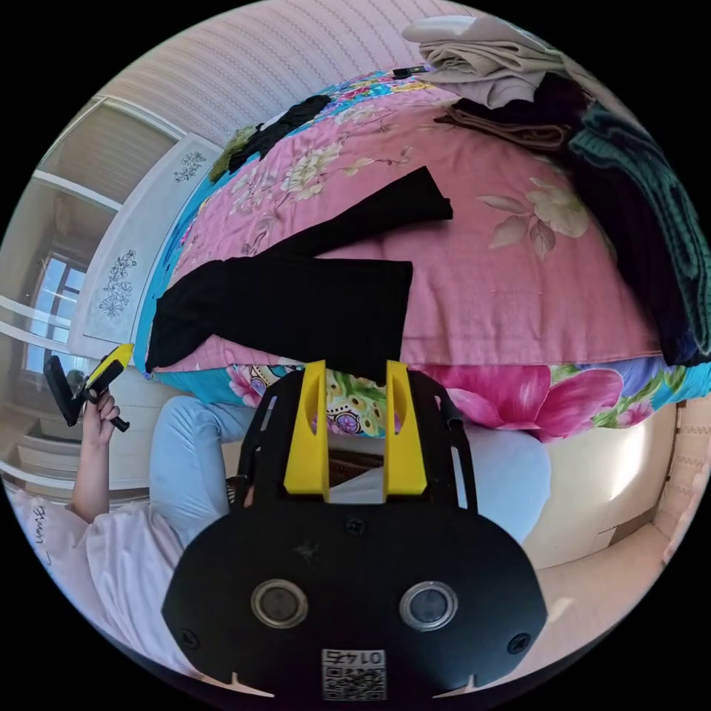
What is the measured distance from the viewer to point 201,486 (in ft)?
0.973

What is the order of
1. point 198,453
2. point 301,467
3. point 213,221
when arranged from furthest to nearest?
point 213,221 > point 198,453 > point 301,467

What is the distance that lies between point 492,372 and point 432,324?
0.221 ft

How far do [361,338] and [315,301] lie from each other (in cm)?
7.2

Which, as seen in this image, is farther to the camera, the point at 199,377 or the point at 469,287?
the point at 199,377

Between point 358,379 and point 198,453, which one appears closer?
point 358,379

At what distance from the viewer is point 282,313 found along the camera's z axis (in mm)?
246

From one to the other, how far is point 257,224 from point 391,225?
0.321m

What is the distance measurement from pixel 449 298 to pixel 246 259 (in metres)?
0.303

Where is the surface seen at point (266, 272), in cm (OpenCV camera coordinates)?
(-12.5, -12.8, 26.3)

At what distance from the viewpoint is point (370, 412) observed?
22.7 centimetres

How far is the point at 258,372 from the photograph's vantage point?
289 millimetres

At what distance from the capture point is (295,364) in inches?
9.71

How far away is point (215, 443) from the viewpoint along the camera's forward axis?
16.40 inches

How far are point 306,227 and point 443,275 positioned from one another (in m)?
0.216

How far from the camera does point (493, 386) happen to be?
15.6 cm

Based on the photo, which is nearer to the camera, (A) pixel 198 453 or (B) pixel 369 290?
(B) pixel 369 290

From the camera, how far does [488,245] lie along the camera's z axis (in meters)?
0.152

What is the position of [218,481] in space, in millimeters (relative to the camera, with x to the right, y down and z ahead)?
(-286, 246, 338)

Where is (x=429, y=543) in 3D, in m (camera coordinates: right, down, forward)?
(0.019, 0.045, 0.039)

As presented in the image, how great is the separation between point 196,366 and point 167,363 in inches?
7.63

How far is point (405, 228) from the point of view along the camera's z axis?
0.627ft

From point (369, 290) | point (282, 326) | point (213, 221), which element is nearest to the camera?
point (369, 290)
